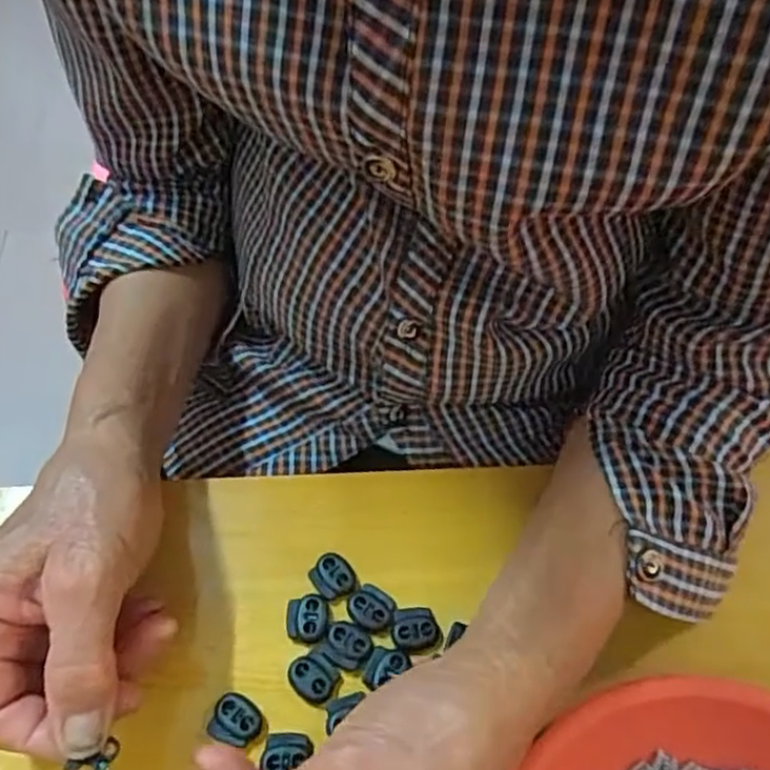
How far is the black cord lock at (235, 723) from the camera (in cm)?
30.5
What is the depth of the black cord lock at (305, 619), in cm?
33.0
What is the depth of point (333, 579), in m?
0.34
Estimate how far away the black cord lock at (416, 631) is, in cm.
32.8
